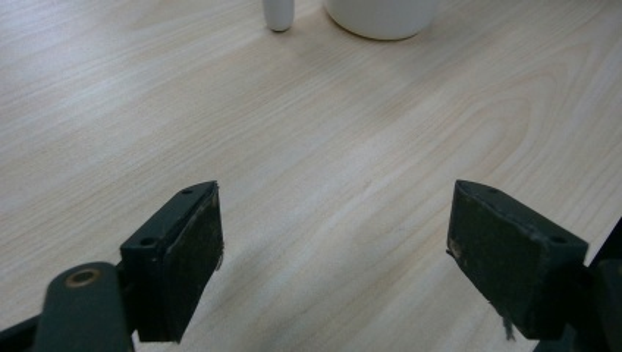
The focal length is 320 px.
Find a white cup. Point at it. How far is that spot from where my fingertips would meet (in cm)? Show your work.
Where the fingertips would meet: at (338, 197), depth ≈ 11.4 cm
White cup: at (385, 19), depth ≈ 17.7 cm
Forward = object depth − fingertip depth = 17.7 − 11.4 = 6.3 cm
Right of the fingertips ≈ 3.2 cm
Down from the fingertips ≈ -9.5 cm
Straight-line distance = √(forward² + right² + down²) = √(6.3² + 3.2² + (-9.5)²) = 11.8 cm
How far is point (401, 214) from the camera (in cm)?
13.2
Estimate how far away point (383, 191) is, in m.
0.14
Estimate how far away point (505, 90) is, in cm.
17.4
